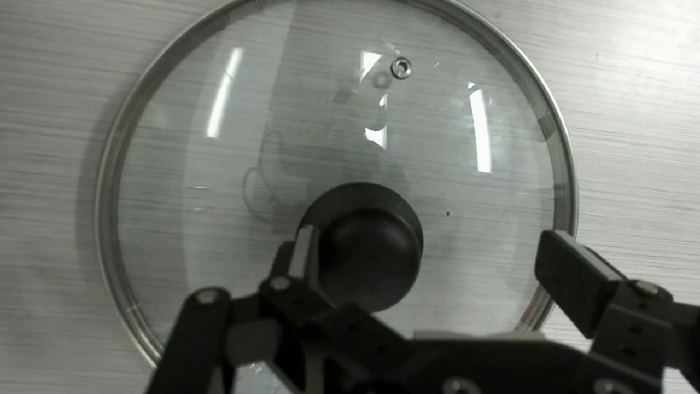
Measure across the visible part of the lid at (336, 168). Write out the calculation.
Actual size ≈ 24.5 cm
Edge pixels: (97, 189), (569, 149)
Size in the image = √((569 − 97)² + (189 − 149)²) = 474 px
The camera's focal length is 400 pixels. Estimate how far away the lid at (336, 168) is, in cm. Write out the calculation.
Distance from the camera = focal length × actual size / size in the image = 400 × 24.5 / 474 = 20.7 cm
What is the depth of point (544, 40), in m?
0.209
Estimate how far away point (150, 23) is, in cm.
19.2
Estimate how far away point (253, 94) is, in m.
0.199
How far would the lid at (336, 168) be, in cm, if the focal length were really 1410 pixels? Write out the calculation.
Distance from the camera = focal length × actual size / size in the image = 1410 × 24.5 / 474 = 72.9 cm
